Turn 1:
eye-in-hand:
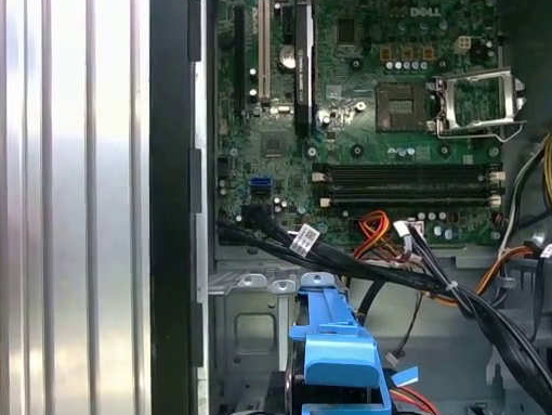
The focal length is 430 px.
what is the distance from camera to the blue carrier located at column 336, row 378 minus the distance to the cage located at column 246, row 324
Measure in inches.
about -10.5 inches

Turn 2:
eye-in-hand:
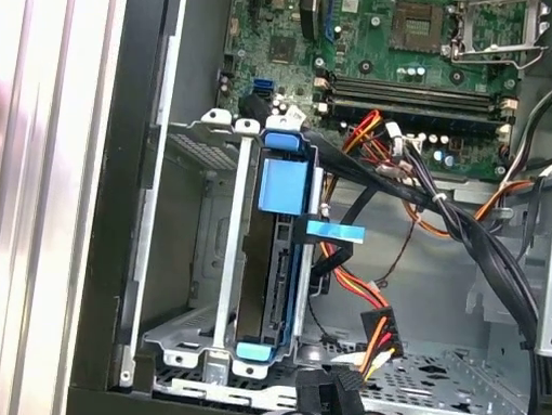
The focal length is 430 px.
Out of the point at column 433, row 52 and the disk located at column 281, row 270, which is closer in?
the disk located at column 281, row 270

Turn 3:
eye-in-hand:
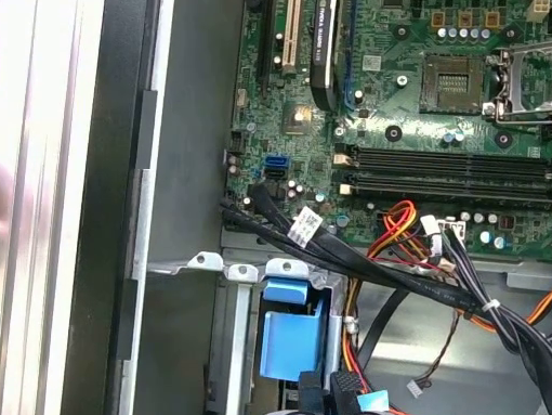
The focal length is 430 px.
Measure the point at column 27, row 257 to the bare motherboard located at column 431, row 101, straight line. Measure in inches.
about 13.9 inches

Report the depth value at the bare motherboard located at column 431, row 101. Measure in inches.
about 11.9 inches

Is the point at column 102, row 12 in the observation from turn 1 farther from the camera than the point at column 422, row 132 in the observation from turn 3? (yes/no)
yes

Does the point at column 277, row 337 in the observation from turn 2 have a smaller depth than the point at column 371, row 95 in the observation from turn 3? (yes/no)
yes

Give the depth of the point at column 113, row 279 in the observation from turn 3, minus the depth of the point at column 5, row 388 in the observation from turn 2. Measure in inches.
-8.7 inches

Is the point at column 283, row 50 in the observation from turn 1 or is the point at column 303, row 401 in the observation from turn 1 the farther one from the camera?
the point at column 283, row 50 in the observation from turn 1

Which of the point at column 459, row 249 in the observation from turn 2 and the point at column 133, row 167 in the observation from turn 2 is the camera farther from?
the point at column 459, row 249 in the observation from turn 2

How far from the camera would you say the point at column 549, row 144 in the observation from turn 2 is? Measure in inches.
about 13.6 inches

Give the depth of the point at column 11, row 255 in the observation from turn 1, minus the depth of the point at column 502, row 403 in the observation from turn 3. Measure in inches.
4.0 inches

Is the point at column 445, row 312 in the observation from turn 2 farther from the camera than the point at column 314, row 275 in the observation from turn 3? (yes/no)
yes

